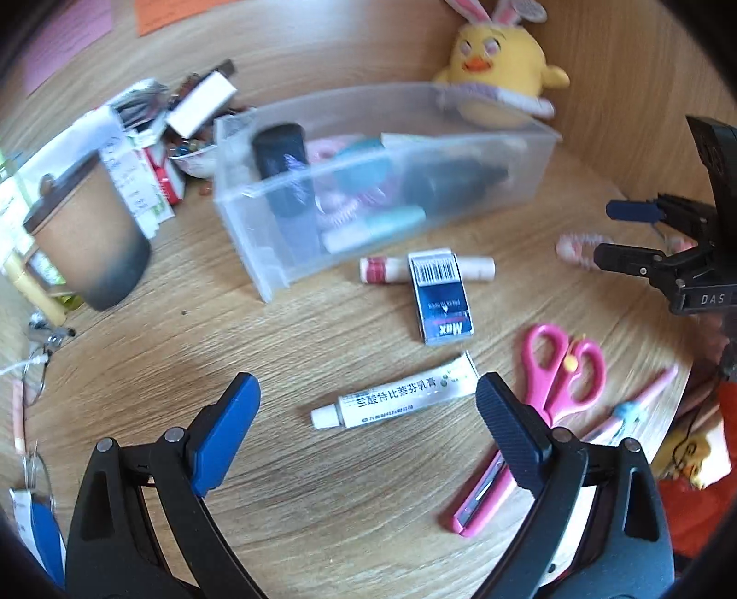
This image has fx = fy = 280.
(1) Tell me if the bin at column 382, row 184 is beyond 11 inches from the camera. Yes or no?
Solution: no
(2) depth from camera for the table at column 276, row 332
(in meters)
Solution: approx. 0.156 meters
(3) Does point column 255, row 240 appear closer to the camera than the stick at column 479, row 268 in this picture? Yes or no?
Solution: yes
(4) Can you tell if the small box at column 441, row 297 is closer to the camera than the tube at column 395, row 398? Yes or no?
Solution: no
